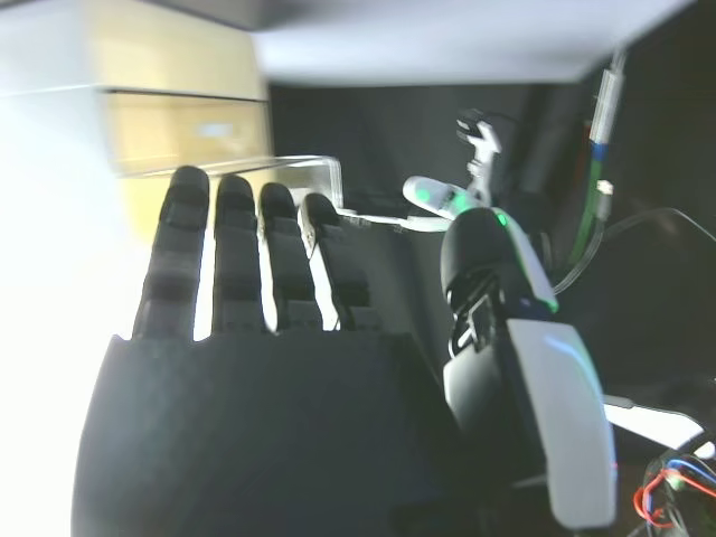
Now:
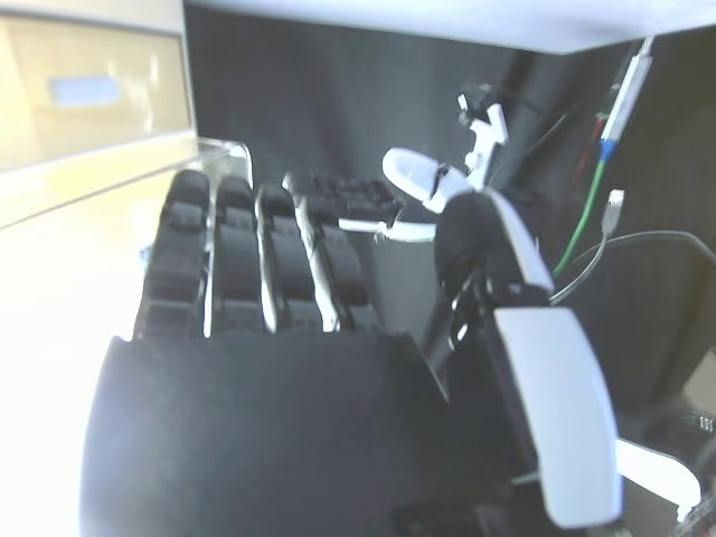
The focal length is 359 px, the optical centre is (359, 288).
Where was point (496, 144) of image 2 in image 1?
[494, 153]
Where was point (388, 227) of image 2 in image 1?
[406, 220]
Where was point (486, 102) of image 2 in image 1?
[476, 123]
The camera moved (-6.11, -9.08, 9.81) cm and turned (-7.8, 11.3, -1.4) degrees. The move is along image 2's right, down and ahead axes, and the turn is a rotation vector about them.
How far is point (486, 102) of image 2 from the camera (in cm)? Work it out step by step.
Match in image 1: (476, 123)
Lens distortion: small
With the camera's turn undone = (476, 123) rotated by (7.8, -11.3, 1.4) degrees = (412, 71)
Shift in x = 412 - 486 = -74 px
Pixels from centre = 412 - 359 = 53 px
Depth = (focal length · move right - pixels from centre · move ahead) / shift = (359 · (-6.11) - 53 · 9.81) / (-74) = (-2193.49 - 519.93) / (-74) = -2713.42 / (-74) = 36.7 cm
